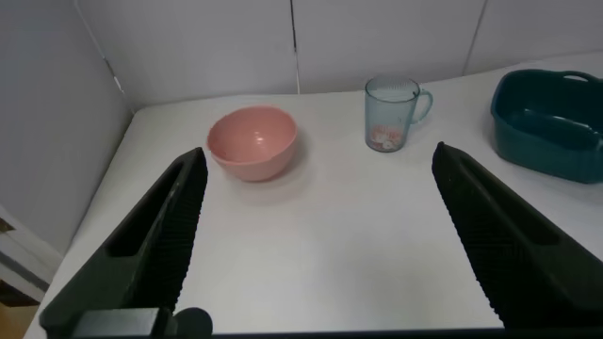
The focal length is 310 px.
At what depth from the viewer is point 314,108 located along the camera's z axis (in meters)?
0.652

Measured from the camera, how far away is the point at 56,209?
441 mm

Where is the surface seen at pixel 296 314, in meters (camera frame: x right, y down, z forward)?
(0.001, 0.171, 0.353)

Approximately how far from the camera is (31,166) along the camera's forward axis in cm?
40.9

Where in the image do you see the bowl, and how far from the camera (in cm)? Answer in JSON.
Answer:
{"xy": [253, 141], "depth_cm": 56.2}

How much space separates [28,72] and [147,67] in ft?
0.846

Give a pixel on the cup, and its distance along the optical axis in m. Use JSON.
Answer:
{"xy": [391, 112], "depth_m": 0.469}

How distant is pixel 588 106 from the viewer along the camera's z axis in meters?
0.513

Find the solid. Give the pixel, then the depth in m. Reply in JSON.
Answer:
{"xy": [386, 138], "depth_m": 0.510}

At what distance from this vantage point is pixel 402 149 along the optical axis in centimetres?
53.8

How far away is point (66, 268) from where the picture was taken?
0.427 m

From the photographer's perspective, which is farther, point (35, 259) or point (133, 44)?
point (133, 44)

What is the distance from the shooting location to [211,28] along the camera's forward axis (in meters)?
0.623

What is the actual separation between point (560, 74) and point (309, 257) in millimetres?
533

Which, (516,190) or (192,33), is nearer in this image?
(516,190)

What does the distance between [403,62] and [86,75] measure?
66.0 centimetres

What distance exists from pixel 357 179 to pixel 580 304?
0.439 metres

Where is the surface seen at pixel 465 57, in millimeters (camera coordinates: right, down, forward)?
(398, -258, 705)

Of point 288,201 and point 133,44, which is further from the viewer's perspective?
point 133,44

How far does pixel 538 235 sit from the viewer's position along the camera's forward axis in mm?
79
